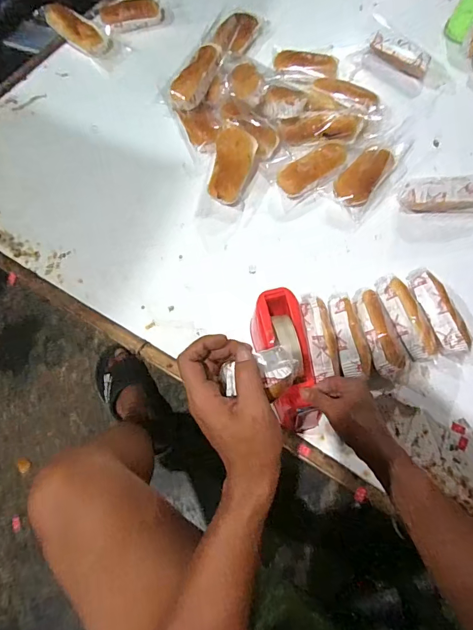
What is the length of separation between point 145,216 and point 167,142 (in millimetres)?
174

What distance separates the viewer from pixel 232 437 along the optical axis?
0.322 metres

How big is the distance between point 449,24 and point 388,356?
0.890 metres

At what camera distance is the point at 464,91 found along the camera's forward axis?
88.5 cm

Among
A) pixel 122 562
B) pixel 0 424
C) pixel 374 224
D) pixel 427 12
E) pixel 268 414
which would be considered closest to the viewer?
pixel 268 414

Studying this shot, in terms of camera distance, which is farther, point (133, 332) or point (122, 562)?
point (133, 332)

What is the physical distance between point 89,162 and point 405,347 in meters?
0.705

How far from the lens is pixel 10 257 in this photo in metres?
0.722

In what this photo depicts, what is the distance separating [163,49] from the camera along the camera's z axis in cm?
94.6

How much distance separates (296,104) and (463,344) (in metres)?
0.519

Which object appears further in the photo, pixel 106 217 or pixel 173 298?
pixel 106 217

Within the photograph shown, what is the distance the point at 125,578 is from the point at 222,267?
48.7 cm

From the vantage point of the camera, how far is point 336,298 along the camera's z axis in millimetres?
626

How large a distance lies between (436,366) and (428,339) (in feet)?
0.224

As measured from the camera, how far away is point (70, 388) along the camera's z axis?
36.37 inches

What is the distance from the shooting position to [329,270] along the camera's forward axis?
707 mm

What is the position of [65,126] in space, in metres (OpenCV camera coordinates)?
(-0.367, -0.404, 0.851)

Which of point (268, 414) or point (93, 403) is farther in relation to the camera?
point (93, 403)

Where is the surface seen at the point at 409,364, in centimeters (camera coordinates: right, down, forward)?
(27.4, 7.8, 62.3)

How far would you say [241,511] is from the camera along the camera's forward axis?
0.327 metres

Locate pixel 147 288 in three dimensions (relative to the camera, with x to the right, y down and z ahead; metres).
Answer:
(-0.160, -0.048, 0.711)

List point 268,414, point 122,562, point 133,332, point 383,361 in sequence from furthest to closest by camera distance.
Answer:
point 133,332, point 383,361, point 122,562, point 268,414

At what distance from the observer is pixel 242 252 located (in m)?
0.723
